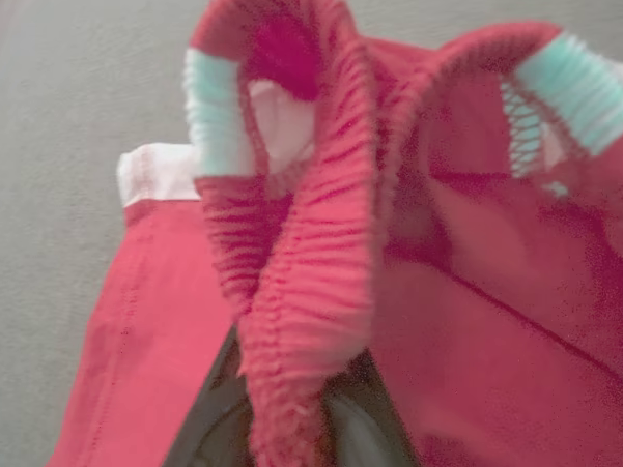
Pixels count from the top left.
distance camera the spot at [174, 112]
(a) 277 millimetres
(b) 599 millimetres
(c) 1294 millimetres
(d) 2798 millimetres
(a) 277 millimetres
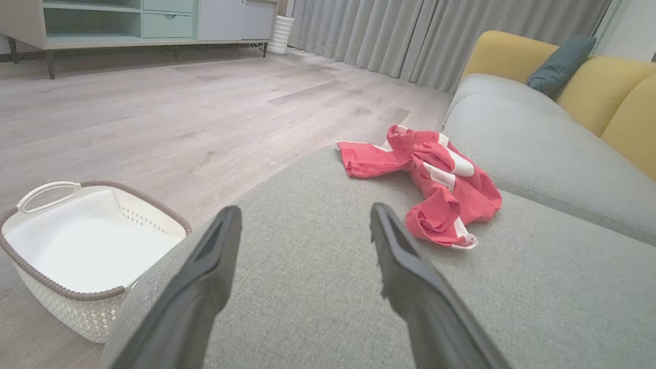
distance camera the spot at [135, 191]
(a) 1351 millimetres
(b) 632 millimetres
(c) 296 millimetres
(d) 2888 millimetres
(b) 632 millimetres
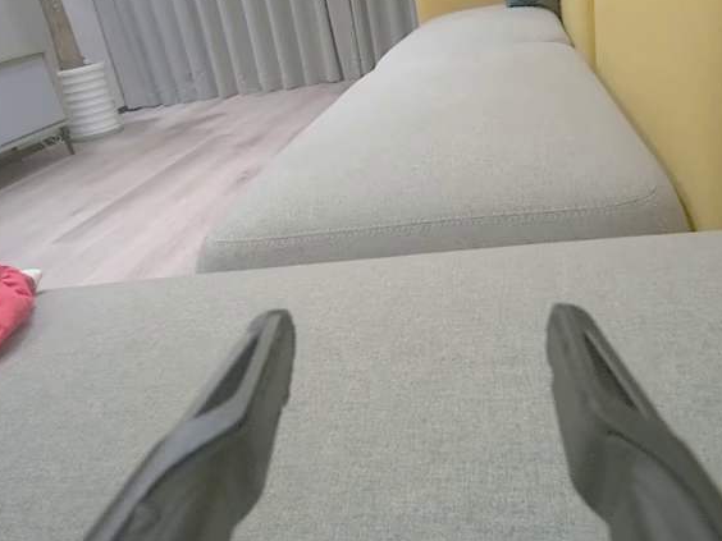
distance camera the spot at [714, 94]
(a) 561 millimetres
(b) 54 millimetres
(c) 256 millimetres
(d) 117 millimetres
(a) 561 millimetres
